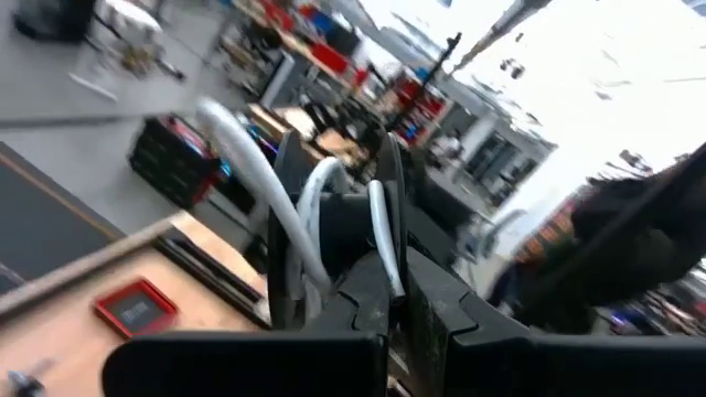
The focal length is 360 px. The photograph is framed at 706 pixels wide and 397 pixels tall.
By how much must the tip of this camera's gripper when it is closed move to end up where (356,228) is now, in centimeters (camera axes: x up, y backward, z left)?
(1.0, -0.3, 1.0)

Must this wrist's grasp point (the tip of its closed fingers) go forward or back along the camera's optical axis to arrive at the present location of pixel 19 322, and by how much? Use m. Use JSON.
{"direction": "forward", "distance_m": 0.450}

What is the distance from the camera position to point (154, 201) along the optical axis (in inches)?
91.63

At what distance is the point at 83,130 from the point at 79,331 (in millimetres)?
2476

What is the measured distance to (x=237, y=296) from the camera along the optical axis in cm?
87.1

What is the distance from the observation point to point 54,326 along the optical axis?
58.3 centimetres

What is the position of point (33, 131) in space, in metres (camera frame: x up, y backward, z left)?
(0.428, -2.170, 1.979)

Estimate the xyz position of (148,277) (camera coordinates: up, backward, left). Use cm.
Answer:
(-16.6, -77.6, 45.3)

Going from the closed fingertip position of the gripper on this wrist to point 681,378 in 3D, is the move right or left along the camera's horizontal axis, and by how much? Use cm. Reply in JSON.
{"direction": "right", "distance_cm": 2.2}

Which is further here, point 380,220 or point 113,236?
point 113,236

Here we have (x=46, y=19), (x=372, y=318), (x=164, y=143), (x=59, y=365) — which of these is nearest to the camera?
(x=372, y=318)

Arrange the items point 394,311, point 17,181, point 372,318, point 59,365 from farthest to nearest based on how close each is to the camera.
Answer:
point 17,181 → point 59,365 → point 394,311 → point 372,318

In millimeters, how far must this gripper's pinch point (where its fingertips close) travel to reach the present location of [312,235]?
25

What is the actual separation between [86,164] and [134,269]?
1919 mm

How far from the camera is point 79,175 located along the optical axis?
210.9cm

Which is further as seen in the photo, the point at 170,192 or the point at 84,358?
the point at 170,192

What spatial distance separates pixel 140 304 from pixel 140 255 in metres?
0.148

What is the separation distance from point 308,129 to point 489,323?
260.0cm

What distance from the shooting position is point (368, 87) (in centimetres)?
377.0

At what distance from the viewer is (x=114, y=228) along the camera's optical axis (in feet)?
6.345

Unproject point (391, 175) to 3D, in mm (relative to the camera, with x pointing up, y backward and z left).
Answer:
(8, -111, -11)

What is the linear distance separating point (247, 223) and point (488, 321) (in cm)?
278.8

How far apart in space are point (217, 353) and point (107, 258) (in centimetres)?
86.8

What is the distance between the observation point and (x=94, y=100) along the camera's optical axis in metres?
2.884

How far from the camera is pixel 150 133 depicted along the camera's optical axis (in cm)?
234.2

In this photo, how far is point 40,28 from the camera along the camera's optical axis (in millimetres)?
3108
